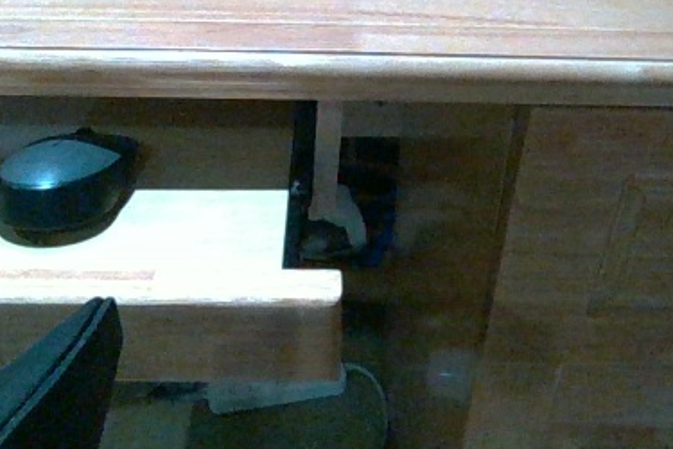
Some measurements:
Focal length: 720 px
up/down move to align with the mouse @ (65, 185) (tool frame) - 10.9 centimeters down
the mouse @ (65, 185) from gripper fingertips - 27.0 centimeters
